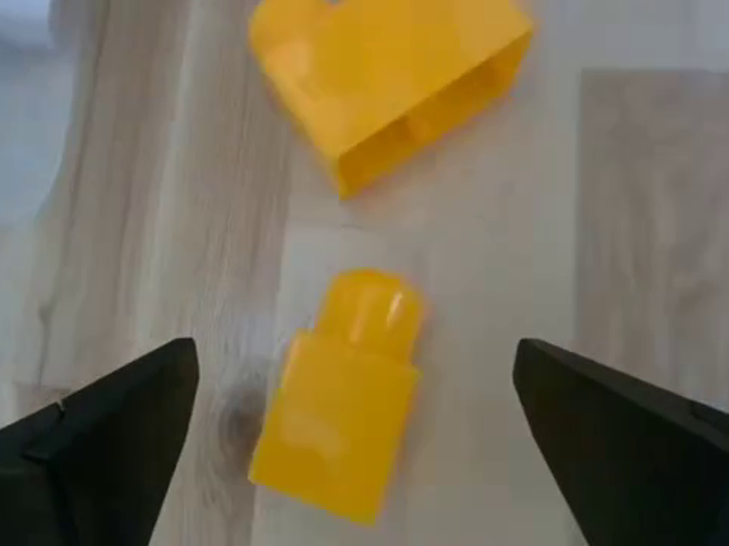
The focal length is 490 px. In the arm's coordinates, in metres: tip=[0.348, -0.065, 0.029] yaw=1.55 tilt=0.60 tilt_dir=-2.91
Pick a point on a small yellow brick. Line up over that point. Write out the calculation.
Small yellow brick: at (339, 402)
Where the gripper would land: (368, 367)
Gap right in the picture ≈ -0.008 m
Gap up in the picture ≈ -0.009 m
Picture right, in the arm's axes = (cos(yaw), sin(yaw)) = (cos(1.55), sin(1.55)) = (0.021, 1.000)
Picture up, in the arm's axes = (-sin(yaw), cos(yaw)) = (-1.000, 0.021)
Move = gap right × picture right + gap up × picture up = -0.008 × (0.021, 1.000) + (-0.009) × (-1.000, 0.021) = (0.009, -0.008) m
New position = tip + move = (0.348, -0.065) + (0.009, -0.008) = (0.357, -0.073) m
Distance to move = √(0.009² + (-0.008)²) = 0.012 m
Already lined up (within 0.02 m)? 0.012 < 0.02, so yes
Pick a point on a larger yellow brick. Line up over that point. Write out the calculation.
Larger yellow brick: at (391, 76)
Where the gripper would land: (368, 367)
Gap right in the picture ≈ 0.009 m
Gap up in the picture ≈ 0.072 m
Picture right, in the arm's axes = (cos(yaw), sin(yaw)) = (cos(1.55), sin(1.55)) = (0.021, 1.000)
Picture up, in the arm's axes = (-sin(yaw), cos(yaw)) = (-1.000, 0.021)
Move = gap right × picture right + gap up × picture up = 0.009 × (0.021, 1.000) + 0.072 × (-1.000, 0.021) = (-0.072, 0.011) m
New position = tip + move = (0.348, -0.065) + (-0.072, 0.011) = (0.276, -0.054) m
Distance to move = √((-0.072)² + 0.011²) = 0.073 m
Already lined up (within 0.02 m)? 0.073 ≥ 0.02, so no
